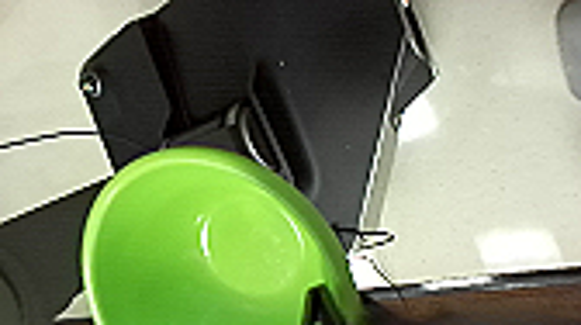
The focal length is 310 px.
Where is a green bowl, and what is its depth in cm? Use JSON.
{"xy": [209, 243], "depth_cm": 17.9}
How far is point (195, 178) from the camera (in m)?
0.157
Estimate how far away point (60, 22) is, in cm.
101.5
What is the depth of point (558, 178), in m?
0.658
